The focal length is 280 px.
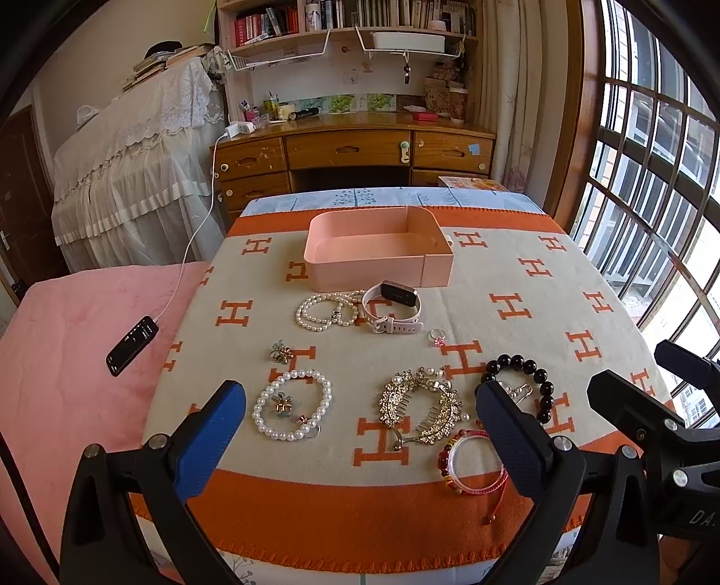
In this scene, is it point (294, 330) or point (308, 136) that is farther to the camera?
point (308, 136)

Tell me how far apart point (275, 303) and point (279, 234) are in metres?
0.17

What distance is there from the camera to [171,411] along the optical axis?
230 millimetres

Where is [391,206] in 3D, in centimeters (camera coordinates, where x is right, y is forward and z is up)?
(6.2, 49.5, 18.5)

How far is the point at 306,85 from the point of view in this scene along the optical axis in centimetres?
112.6

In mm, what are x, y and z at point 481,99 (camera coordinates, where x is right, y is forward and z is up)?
(537, 873, 900)

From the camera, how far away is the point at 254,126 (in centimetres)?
96.5

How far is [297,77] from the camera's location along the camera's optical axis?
1.09 meters

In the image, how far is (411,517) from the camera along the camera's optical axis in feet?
0.54

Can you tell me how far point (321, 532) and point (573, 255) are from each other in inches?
21.23

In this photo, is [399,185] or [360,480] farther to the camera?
[399,185]

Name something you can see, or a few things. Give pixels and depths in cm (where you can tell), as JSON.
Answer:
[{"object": "pink open box", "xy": [378, 254]}, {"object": "black phone", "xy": [132, 346], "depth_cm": 45.5}, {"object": "orange-and-cream H-patterned blanket", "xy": [508, 279], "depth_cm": 34.5}, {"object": "small flower brooch", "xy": [281, 353], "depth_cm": 27.0}, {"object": "pearl necklace", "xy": [325, 311]}, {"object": "white-strapped smartwatch", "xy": [392, 307], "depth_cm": 31.9}]

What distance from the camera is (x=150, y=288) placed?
1.906ft

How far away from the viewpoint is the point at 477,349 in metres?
0.27

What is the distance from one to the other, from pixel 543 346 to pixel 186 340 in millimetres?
427

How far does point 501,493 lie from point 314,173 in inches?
51.00

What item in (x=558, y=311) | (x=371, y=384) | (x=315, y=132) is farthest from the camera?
(x=315, y=132)

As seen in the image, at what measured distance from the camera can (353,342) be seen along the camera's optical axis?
11.31 inches
